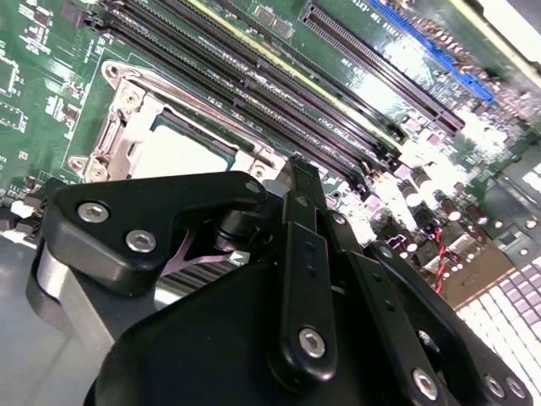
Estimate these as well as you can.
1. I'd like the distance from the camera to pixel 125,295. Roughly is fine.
I'd say 7 cm.
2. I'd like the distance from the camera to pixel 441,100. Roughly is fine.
I'd say 15 cm.
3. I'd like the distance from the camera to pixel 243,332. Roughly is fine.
I'd say 7 cm.
